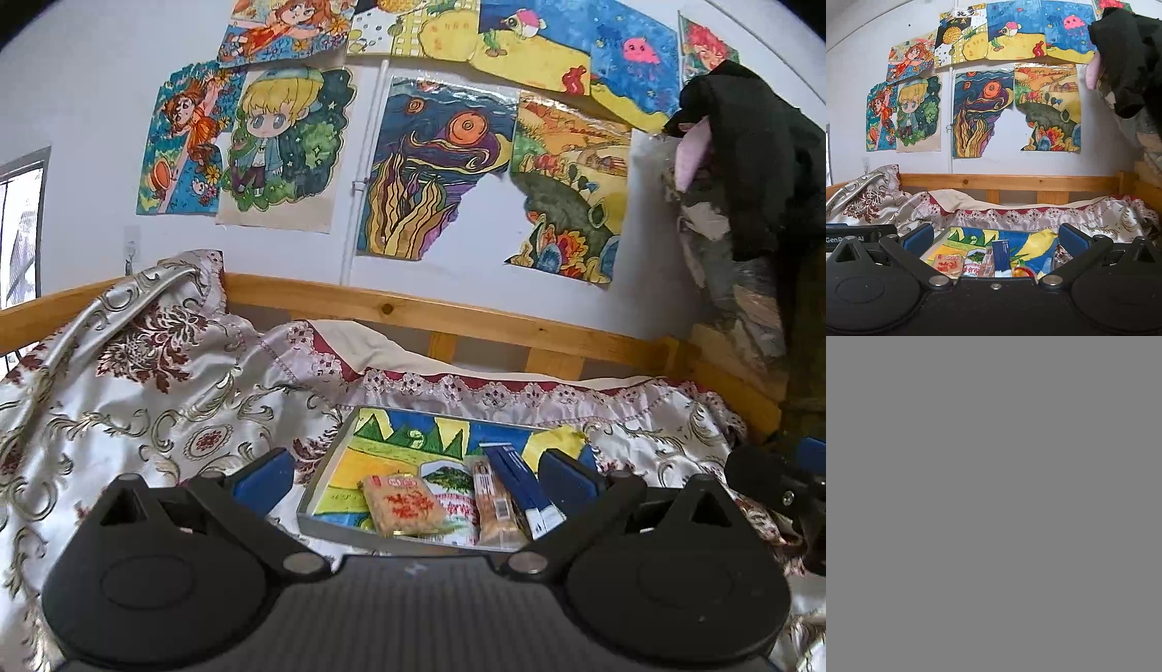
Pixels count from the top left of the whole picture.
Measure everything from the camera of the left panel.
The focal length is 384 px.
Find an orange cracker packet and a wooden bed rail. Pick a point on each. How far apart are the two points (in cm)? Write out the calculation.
Orange cracker packet: pixel (402, 505), depth ≈ 38.7 cm
Wooden bed rail: pixel (465, 320), depth ≈ 68.8 cm
Gap in the image plane ≈ 24.5 cm
Depth gap = 68.8 - 38.7 = 30.1 cm
Total distance = sqrt(gap in the image plane^2 + depth gap^2) = sqrt(24.5^2 + 30.1^2) = 38.8 cm
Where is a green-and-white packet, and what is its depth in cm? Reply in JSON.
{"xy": [451, 489], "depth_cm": 44.3}
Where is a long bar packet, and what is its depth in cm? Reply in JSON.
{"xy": [494, 505], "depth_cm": 39.5}
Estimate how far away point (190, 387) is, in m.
0.474
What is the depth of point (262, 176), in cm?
66.8
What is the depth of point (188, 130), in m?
0.630
